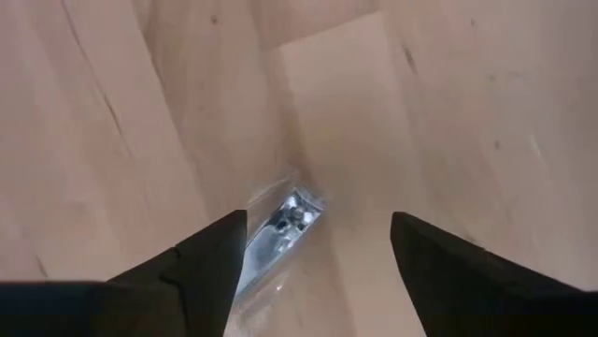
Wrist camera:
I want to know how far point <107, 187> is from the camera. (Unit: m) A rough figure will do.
I'd estimate 0.13 meters.

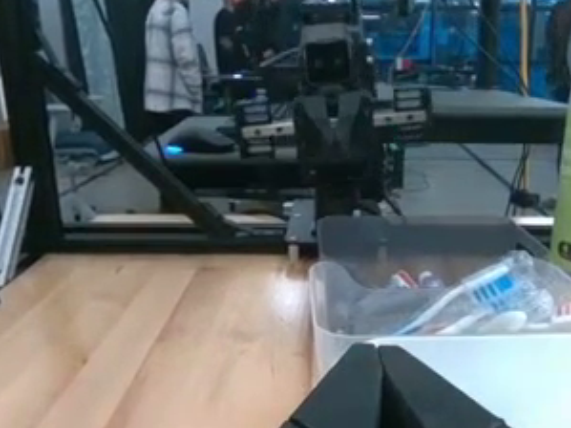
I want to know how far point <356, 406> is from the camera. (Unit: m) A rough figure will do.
I'd estimate 0.08 meters.

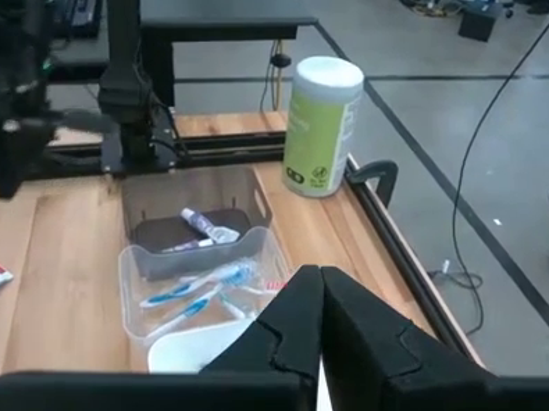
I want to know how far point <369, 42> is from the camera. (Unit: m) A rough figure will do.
I'd estimate 3.09 meters.

